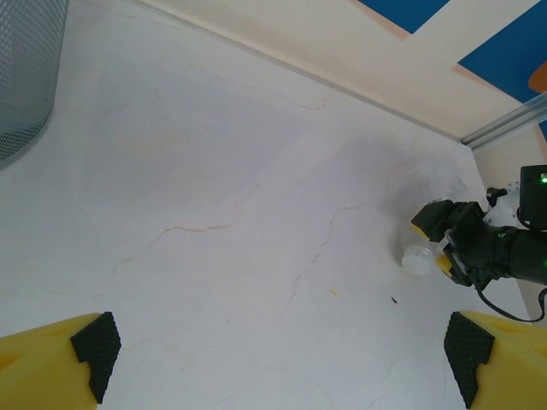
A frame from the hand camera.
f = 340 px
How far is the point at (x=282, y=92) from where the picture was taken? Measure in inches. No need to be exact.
The z-distance from the camera to the point at (x=282, y=92) is 20 in.
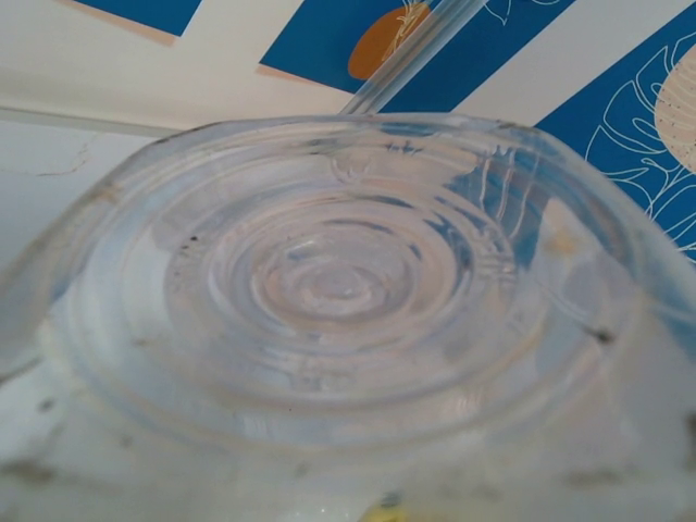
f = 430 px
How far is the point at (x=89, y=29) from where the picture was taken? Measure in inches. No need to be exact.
The z-distance from the camera to the point at (x=89, y=29) is 17 in.
